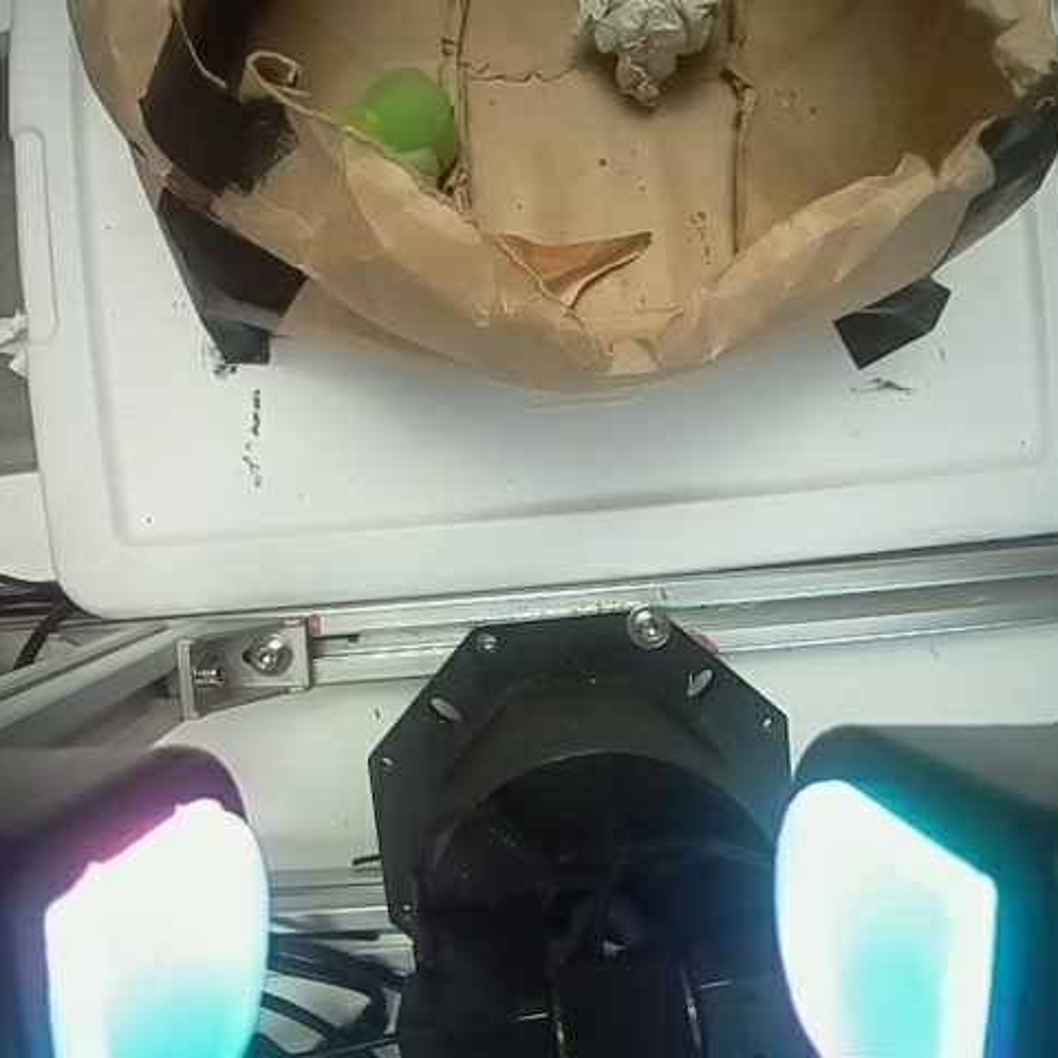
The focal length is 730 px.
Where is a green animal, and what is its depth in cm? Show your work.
Position in the image: (406, 104)
Edges: (370, 85), (458, 149)
Apparent size = √((458 - 370)² + (149 - 85)²) = 109 px
Physical size ≈ 3.6 cm
Distance from the camera = focal length × physical size / apparent size = 730 × 3.6 / 109 = 24.1 cm
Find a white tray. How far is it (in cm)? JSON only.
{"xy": [545, 486], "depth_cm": 28.4}
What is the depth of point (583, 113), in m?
0.265
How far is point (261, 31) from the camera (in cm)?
26.3
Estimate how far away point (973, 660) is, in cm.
28.9
